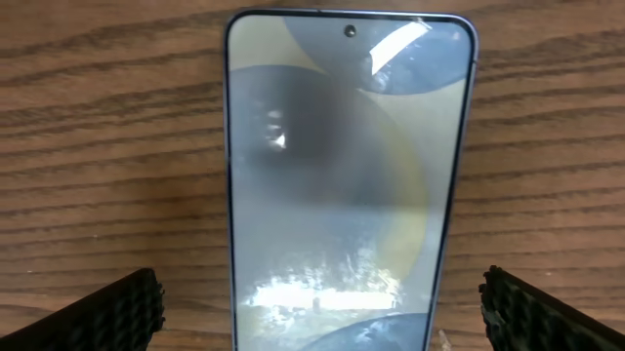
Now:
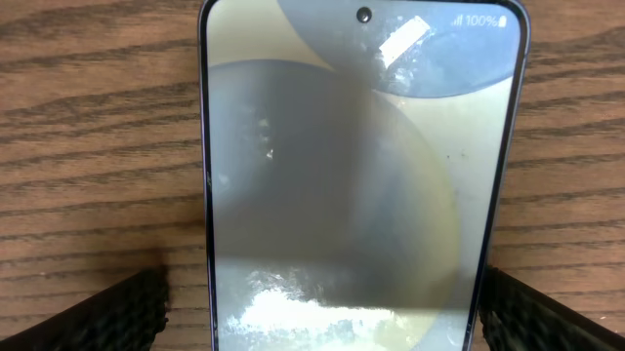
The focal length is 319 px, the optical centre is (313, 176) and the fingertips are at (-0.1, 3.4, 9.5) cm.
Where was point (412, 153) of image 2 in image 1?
[389, 138]
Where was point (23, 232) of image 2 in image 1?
[80, 202]
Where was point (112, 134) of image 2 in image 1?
[152, 123]
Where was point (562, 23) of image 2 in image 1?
[508, 35]
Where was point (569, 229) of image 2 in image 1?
[519, 201]
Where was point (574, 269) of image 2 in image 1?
[524, 234]
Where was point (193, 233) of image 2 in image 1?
[215, 203]
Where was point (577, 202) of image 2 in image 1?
[525, 178]
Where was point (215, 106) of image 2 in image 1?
[235, 101]
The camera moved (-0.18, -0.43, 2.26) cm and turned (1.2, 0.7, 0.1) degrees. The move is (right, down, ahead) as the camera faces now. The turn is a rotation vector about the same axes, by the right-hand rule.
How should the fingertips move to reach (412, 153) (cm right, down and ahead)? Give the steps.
In image 1: (389, 138)
Lens distortion: small
Corrected for the turn = (389, 138) rotated by (-1.2, -0.7, -0.1) degrees = (385, 145)
Disparity in x = 385 - 412 = -27 px
Pixels from centre = 385 - 313 = 72 px
Depth = (focal length × move right - pixels from centre × move ahead) / disparity = (319 × (-0.18) - 72 × 2.26) / (-27) = (-57.42 - 162.72) / (-27) = -220.14 / (-27) = 8.2 cm
Right of the camera = (x - centre x) × depth / focal length = (412 - 313) × 8.2 / 319 = 2.5 cm
Down from the camera = (y - centre y) × depth / focal length = (153 - 176) × 8.2 / 319 = -0.6 cm
From the fingertips = (right, down, depth) - fingertips = (2.5, -0.6, 8.2) - (-0.1, 3.4, 9.5) = (2.6, -4.0, -1.3) cm
Would closing now pinch that exact spot? no
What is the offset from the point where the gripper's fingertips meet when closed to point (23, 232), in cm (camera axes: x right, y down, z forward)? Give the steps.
In image 1: (80, 202)
Lens distortion: small
Corrected for the turn = (80, 202) rotated by (-1.2, -0.7, -0.1) degrees = (74, 209)
Disparity in x = 74 - 23 = 51 px
Pixels from centre = 74 - 313 = -239 px
Depth = (focal length × move right - pixels from centre × move ahead) / disparity = (319 × (-0.18) - (-239) × 2.26) / 51 = (-57.42 - (-540.14)) / 51 = 482.72 / 51 = 9.5 cm
Right of the camera = (x - centre x) × depth / focal length = (23 - 313) × 9.5 / 319 = -8.6 cm
Down from the camera = (y - centre y) × depth / focal length = (232 - 176) × 9.5 / 319 = 1.7 cm
From the fingertips = (right, down, depth) - fingertips = (-8.6, 1.7, 9.5) - (-0.1, 3.4, 9.5) = (-8.5, -1.7, 0.0) cm
Would closing now pinch that exact spot? no
